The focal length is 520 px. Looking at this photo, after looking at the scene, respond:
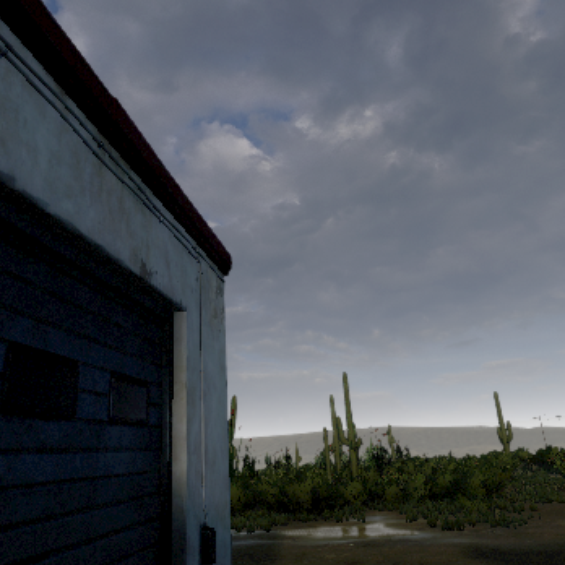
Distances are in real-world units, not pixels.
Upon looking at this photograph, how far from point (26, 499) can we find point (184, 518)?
6.17ft

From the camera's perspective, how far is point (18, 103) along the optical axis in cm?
249

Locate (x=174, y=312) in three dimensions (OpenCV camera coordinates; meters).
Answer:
(-1.00, 0.26, 4.71)

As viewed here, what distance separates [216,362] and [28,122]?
3471 mm

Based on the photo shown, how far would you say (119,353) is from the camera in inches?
145

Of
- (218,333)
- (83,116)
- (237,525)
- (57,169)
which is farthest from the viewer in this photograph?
(237,525)

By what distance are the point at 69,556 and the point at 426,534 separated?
49.9ft

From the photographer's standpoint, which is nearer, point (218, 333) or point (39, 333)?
point (39, 333)

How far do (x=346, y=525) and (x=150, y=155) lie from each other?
19.6 m

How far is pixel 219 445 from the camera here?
5.35 meters

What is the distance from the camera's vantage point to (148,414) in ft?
13.4

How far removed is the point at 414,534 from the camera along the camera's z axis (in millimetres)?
16050

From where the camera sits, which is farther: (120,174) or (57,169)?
(120,174)

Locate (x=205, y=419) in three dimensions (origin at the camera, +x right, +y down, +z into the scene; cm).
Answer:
(-75, 128, 496)

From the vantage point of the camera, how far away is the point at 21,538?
2.50 m

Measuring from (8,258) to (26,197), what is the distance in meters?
0.33

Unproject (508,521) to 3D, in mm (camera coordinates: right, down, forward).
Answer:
(7028, 7436, 17025)

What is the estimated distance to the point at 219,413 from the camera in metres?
5.47

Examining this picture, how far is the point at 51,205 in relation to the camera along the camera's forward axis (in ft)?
8.84

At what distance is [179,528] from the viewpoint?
13.7 ft

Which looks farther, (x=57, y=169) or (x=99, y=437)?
(x=99, y=437)

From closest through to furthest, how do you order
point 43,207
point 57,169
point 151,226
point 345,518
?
point 43,207, point 57,169, point 151,226, point 345,518

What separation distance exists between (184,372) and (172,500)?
1013 millimetres
